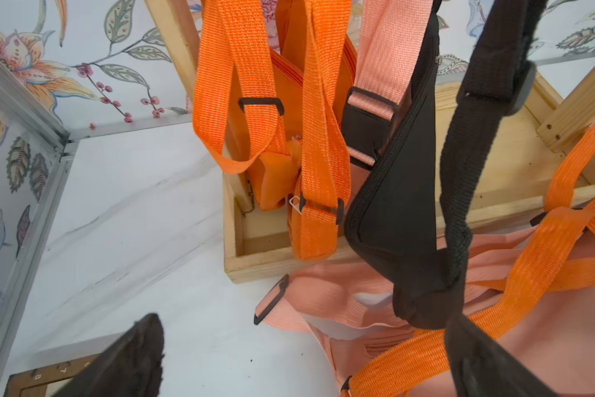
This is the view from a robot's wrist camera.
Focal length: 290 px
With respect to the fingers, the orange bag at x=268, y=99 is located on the left.
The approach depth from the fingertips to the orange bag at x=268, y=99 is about 12 centimeters.
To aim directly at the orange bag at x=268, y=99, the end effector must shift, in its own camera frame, up.
